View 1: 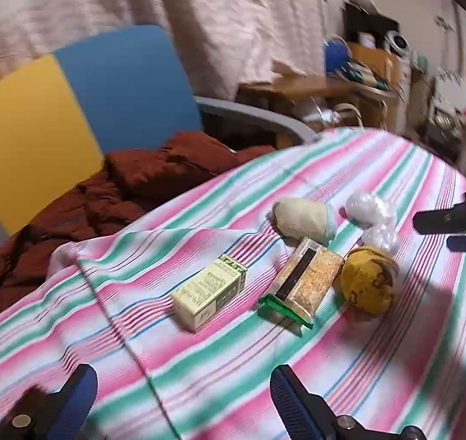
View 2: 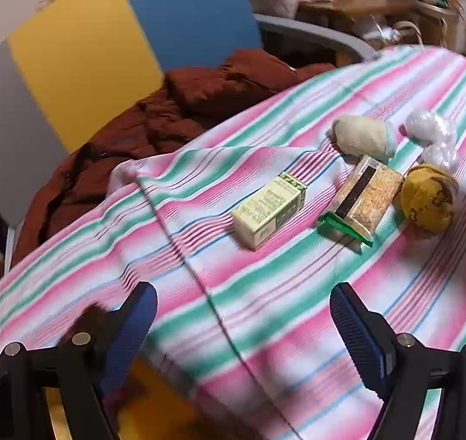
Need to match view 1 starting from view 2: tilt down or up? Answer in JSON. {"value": "up"}
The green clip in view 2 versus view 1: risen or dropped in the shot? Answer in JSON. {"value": "risen"}
